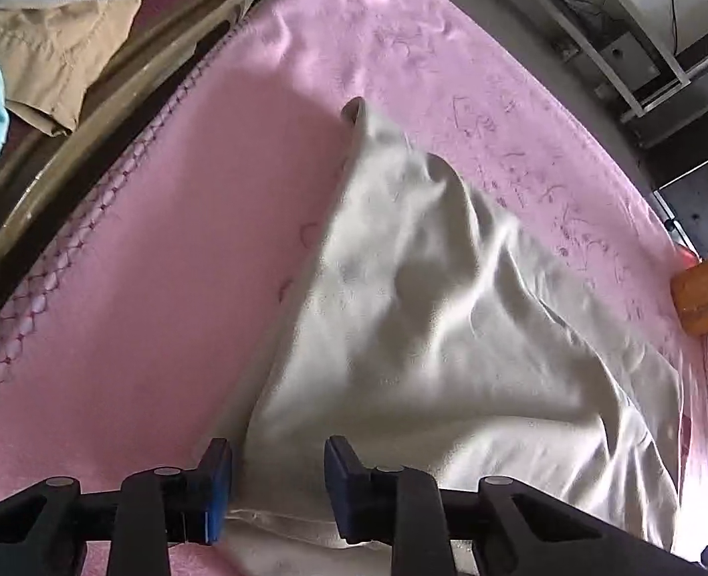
Not the pixel distance, the real one: how far is the chair @ 122,81 from the beige garment @ 450,342?
19.4 centimetres
does the beige garment @ 450,342 exceed 40 centimetres in distance from the camera
Answer yes or no.
No
Judging from the image, how far is the pink blanket @ 162,275 from pixel 273,477?
8.9 centimetres
Compare the pink blanket @ 162,275 with pixel 212,178: which one is closer to the camera?
The pink blanket @ 162,275
depth from camera for pixel 138,519
7.2 centimetres
